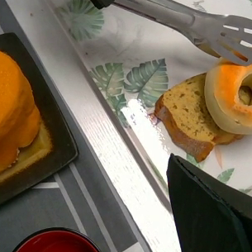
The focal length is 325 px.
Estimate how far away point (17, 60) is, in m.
0.401
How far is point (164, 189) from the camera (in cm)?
35.8
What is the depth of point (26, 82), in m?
0.329
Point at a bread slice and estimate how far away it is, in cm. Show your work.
Position in the image: (184, 116)
Edge pixels: (173, 87), (211, 151)
Span in pixels = √((211 − 173)² + (151 − 87)²) = 74 px
True span ≈ 8.3 cm
Depth = focal length × true span ÷ span in pixels = 325 × 8.3 ÷ 74 = 36.5 cm
